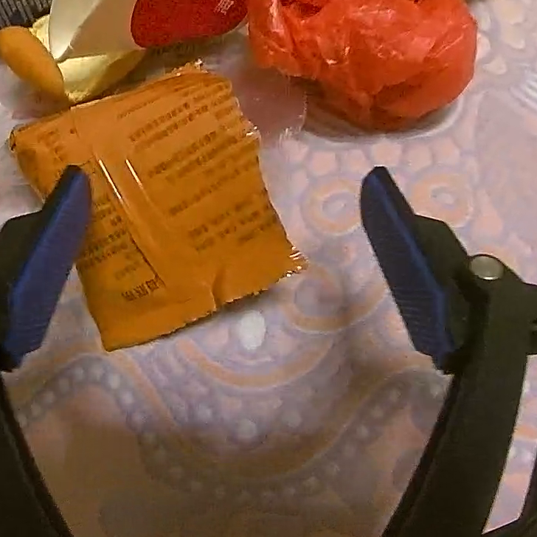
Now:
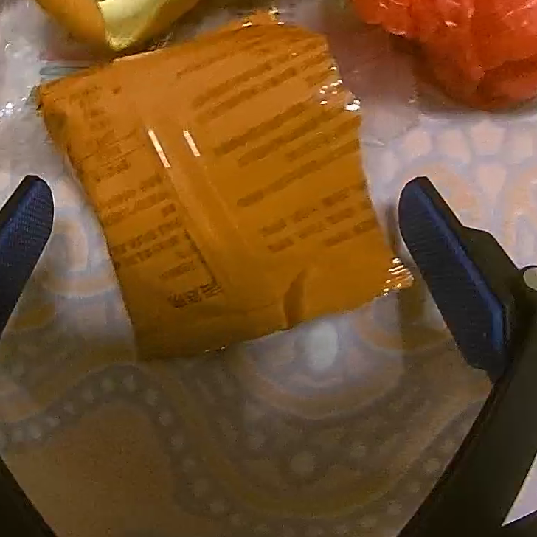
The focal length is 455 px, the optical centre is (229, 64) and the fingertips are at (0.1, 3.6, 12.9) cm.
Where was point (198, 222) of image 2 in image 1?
[139, 230]
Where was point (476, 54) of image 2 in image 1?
[358, 83]
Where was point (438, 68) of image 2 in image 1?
[335, 99]
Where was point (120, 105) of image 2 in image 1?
[76, 142]
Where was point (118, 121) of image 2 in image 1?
[74, 154]
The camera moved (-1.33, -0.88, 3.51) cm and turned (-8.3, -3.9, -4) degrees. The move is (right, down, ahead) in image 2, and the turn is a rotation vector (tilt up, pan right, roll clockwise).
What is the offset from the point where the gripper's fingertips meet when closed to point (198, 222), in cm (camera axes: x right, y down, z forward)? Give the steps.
Same point in image 1: (139, 230)
Lens distortion: noticeable, but triangulation still works here
With the camera's turn undone = (139, 230) rotated by (8.3, 3.9, 4) degrees = (165, 152)
Parallax in y = 152 - 222 = -70 px
Pixels from centre = 152 - 64 = 88 px
Depth = (focal length × move down - pixels from centre × move ahead) / parallax = (455 × (-0.88) - 88 × 3.51) / (-70) = (-400.4 - 308.88) / (-70) = -709.28 / (-70) = 10.1 cm
Right of the camera ≈ -0.7 cm
Down from the camera ≈ 3.7 cm
Offset = (right, down, depth) - fingertips = (-0.7, 3.7, 10.1) - (0.1, 3.6, 12.9) = (-0.8, 0.1, -2.8) cm
If I closed now, would that point be between the fingertips? maybe
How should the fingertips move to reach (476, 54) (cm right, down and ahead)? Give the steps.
Same point in image 1: (358, 83)
Lens distortion: too large to triangulate
Estimated depth ≈ 11.5 cm
Right of the camera ≈ 7.0 cm
Down from the camera ≈ -0.3 cm
Offset = (right, down, depth) - fingertips = (7.0, -0.3, 11.5) - (0.1, 3.6, 12.9) = (6.9, -3.9, -1.4) cm
If I closed now, would that point be between the fingertips? no
